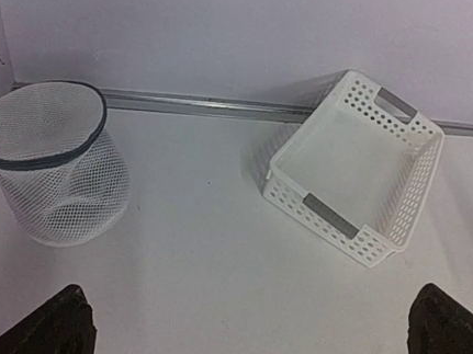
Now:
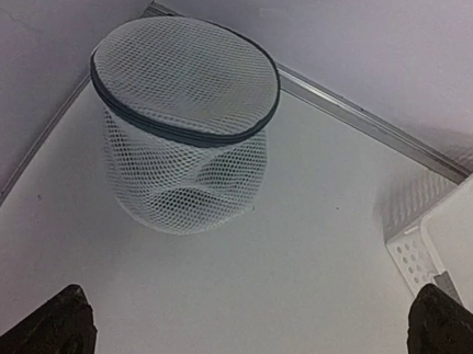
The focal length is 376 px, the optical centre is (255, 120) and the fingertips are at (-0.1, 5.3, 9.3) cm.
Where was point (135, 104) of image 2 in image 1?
[7, 155]
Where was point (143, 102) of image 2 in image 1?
[12, 152]
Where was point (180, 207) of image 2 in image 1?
[71, 220]
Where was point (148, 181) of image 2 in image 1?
[37, 207]
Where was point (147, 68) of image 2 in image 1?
[11, 130]
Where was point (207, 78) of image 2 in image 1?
[54, 120]
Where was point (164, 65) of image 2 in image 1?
[22, 123]
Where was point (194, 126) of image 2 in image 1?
[47, 154]
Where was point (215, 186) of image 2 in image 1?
[89, 195]
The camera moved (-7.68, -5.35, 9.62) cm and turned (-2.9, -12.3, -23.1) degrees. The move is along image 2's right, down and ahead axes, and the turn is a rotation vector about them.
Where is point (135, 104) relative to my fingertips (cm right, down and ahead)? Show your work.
In image 1: (7, 155)
Lens distortion: too large to triangulate
Depth ≈ 25.0 cm
Right of the camera ≈ -8.2 cm
Down from the camera ≈ -1.1 cm
From the fingertips = (right, down, depth) - fingertips = (-8.2, -1.1, 25.0) - (-0.1, 5.3, 9.3) = (-8.1, -6.4, 15.7) cm
Between the fingers? no
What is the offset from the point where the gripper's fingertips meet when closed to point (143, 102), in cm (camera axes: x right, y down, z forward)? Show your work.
In image 1: (12, 152)
Lens distortion: too large to triangulate
Depth ≈ 25.3 cm
Right of the camera ≈ -7.8 cm
Down from the camera ≈ -1.2 cm
From the fingertips = (right, down, depth) - fingertips = (-7.8, -1.2, 25.3) - (-0.1, 5.3, 9.3) = (-7.7, -6.5, 16.0) cm
Between the fingers? no
